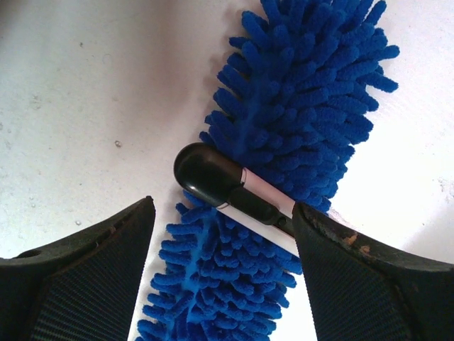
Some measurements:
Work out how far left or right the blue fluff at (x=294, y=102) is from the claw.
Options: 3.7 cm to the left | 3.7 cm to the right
3.7 cm to the right
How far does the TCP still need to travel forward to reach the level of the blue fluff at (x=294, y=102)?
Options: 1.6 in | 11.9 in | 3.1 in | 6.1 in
1.6 in
